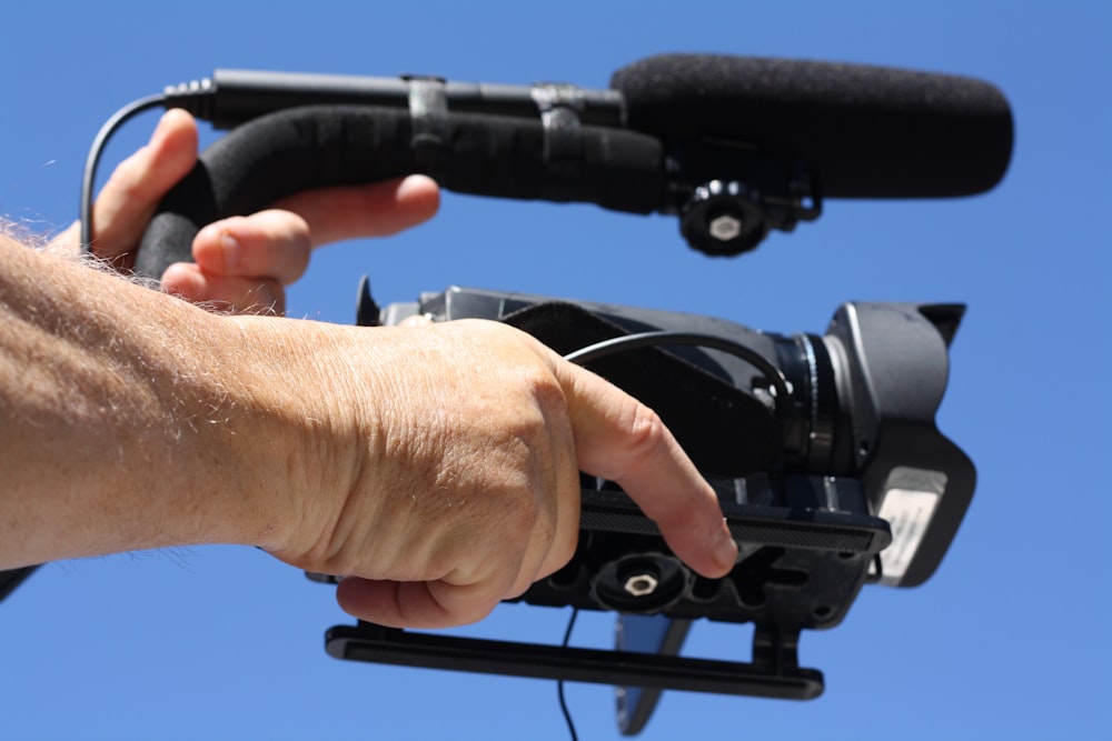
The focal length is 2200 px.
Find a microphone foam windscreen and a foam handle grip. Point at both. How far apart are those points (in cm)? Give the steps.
Microphone foam windscreen: pixel (831, 118), depth ≈ 84.7 cm
Foam handle grip: pixel (398, 154), depth ≈ 81.5 cm
Gap in the image plane ≈ 16.5 cm
Depth gap = 84.7 - 81.5 = 3.2 cm
Distance = sqrt(gap in the image plane^2 + depth gap^2) = sqrt(16.5^2 + 3.2^2) = 16.8 cm
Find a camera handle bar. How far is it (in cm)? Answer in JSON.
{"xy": [588, 664], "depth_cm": 72.6}
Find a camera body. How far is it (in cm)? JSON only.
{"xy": [760, 456], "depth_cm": 70.3}
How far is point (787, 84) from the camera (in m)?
0.843
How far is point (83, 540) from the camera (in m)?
0.556
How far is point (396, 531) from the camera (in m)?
0.606
